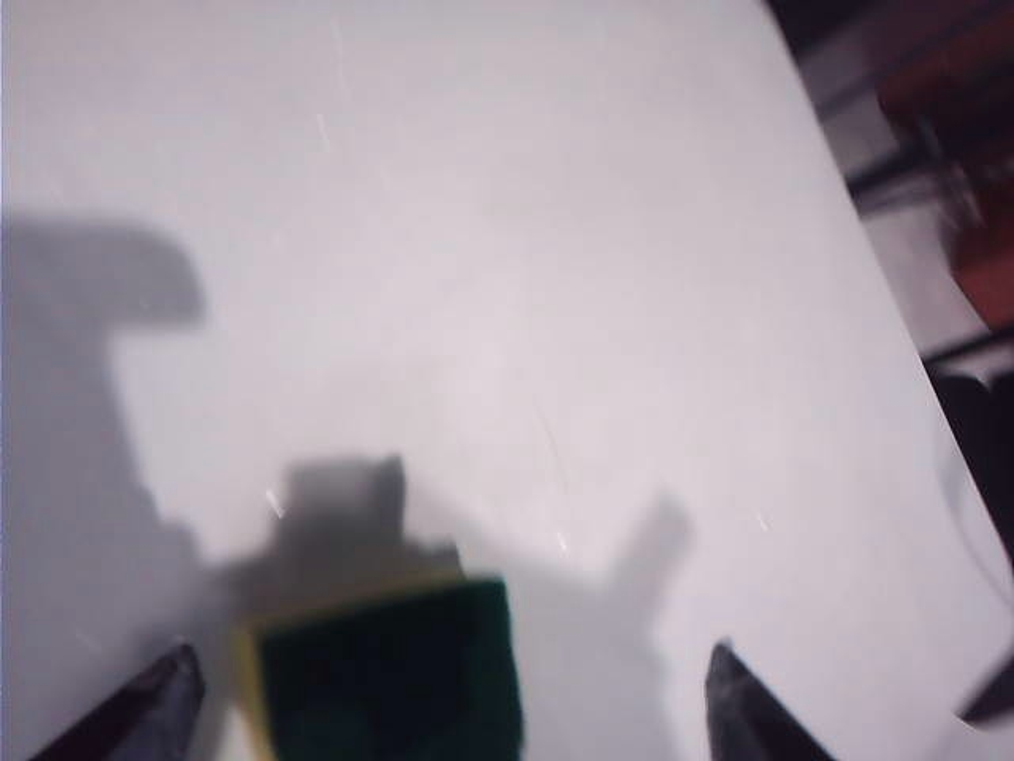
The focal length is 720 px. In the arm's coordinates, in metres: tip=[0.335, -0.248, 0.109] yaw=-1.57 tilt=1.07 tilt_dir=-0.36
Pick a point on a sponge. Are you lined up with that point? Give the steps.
Sponge: at (388, 682)
Spot straight below the gripper: (265, 694)
Offset right in the picture ~ 0.029 m
Offset up in the picture ~ 0.004 m
Picture right, in the arm's axes = (cos(yaw), sin(yaw)) = (cos(-1.57), sin(-1.57)) = (0.001, -1.000)
Picture up, in the arm's axes = (-sin(yaw), cos(yaw)) = (1.000, 0.001)
Move = offset right * picture right + offset up * picture up = 0.029 * (0.001, -1.000) + 0.004 * (1.000, 0.001) = (0.004, -0.029) m
Target = tip + move = (0.335, -0.248) + (0.004, -0.029) = (0.339, -0.277) m
Length of the move = sqrt(0.004**2 + (-0.029)**2) = 0.029 m
Lined up (within 0.02 m)? 0.029 >= 0.02, so no
